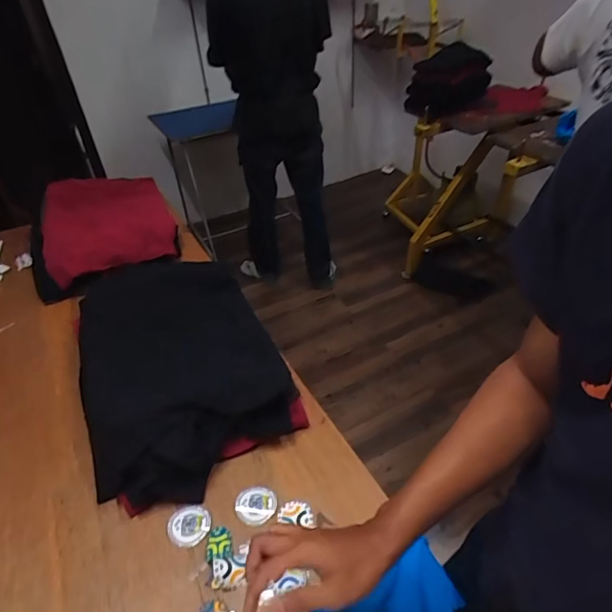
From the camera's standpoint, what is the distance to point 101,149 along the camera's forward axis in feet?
7.443

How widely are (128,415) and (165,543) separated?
0.752 ft

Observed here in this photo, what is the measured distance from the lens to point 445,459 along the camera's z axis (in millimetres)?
459

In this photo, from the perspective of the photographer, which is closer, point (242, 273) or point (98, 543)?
point (98, 543)

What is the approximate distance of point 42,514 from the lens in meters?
0.705

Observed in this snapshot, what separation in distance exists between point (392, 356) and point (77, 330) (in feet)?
4.531

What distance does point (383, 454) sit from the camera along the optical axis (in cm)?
159.4

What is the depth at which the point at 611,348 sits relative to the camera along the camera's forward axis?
0.932 feet

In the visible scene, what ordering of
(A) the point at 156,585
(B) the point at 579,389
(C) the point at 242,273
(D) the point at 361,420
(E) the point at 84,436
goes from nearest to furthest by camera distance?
(B) the point at 579,389, (A) the point at 156,585, (E) the point at 84,436, (D) the point at 361,420, (C) the point at 242,273

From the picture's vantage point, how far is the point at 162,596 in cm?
60.9

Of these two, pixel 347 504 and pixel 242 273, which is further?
pixel 242 273

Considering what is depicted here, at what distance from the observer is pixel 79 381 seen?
0.920m

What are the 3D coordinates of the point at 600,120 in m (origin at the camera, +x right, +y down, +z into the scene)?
(0.183, -0.115, 0.275)

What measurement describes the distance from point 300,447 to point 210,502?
17.2cm

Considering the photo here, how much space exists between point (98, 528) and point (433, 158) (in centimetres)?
263.7

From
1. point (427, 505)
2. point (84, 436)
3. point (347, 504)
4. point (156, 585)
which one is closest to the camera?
point (427, 505)

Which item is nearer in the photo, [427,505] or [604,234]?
[604,234]

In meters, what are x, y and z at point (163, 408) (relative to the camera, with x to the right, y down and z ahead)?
(-0.236, 0.170, 0.734)

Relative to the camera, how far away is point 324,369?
6.340 ft

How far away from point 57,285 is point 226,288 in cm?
42.2

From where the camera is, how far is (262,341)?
91.5 cm

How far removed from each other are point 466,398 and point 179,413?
1.381 meters

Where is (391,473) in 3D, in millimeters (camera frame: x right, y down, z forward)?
(303, 590, 1562)
